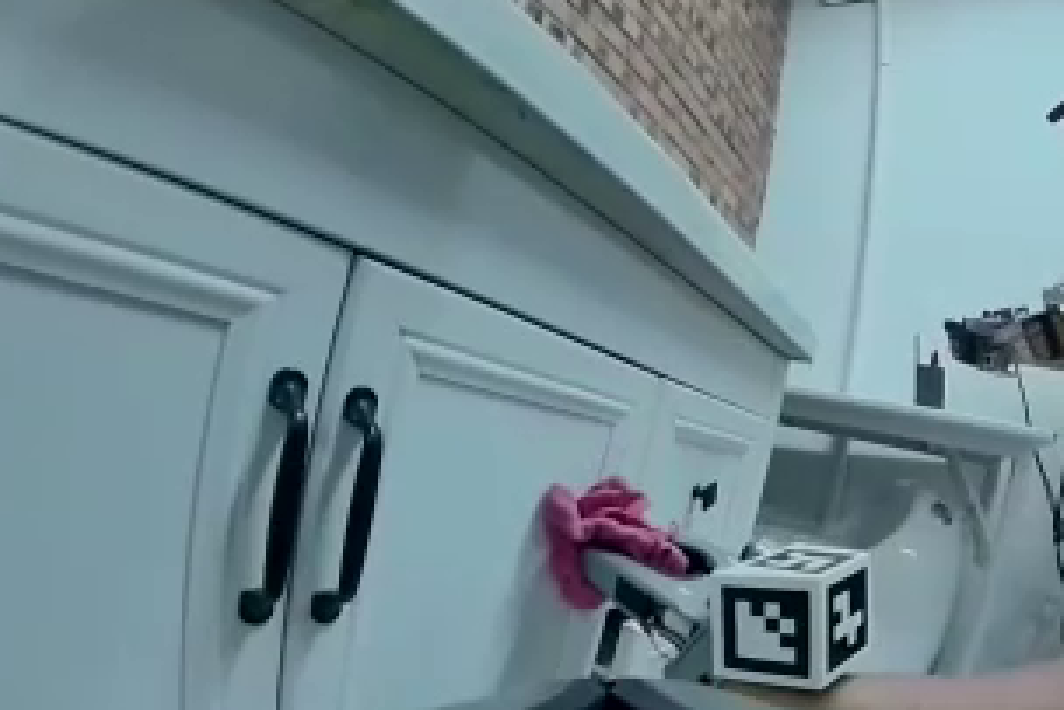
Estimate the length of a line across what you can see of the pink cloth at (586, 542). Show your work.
Real span ≈ 7.9 cm
Endpoints: (548, 557), (646, 520)
Apparent span = √((646 − 548)² + (557 − 520)²) = 105 px
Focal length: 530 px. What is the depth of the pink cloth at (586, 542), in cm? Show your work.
Distance = focal length × real span ÷ apparent span = 530 × 7.9 ÷ 105 = 39.9 cm
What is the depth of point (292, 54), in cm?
19.3
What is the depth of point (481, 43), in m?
0.221
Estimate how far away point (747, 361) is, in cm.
62.0
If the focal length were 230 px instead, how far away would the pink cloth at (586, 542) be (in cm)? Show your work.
Distance = focal length × real span ÷ apparent span = 230 × 7.9 ÷ 105 = 17.3 cm
